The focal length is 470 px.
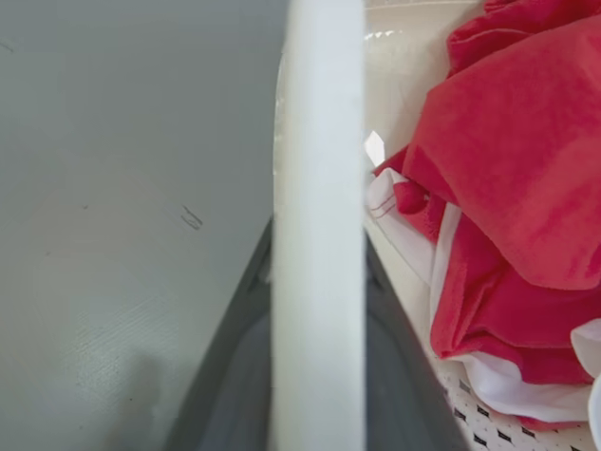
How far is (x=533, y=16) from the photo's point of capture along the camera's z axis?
17.3cm

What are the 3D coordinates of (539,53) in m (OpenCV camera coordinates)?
(0.079, -0.057, 0.149)

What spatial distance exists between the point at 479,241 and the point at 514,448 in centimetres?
7.8

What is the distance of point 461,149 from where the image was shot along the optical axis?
16.3 cm

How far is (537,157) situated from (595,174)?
20 millimetres

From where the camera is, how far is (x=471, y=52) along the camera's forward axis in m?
0.18

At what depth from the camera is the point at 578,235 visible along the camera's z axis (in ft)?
0.52

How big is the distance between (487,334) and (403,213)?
0.203ft

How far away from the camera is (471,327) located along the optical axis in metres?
0.19

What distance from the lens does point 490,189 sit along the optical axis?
157 millimetres

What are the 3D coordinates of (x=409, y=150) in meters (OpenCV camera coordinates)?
(0.043, -0.030, 0.181)

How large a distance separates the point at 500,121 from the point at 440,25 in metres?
0.07

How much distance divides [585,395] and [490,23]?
15.1 centimetres

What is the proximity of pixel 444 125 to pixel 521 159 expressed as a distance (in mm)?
29

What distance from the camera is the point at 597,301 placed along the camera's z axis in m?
0.18

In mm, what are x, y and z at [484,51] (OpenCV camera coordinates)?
(73, -69, 179)

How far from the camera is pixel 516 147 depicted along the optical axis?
6.02 inches

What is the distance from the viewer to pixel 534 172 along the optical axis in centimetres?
15.0
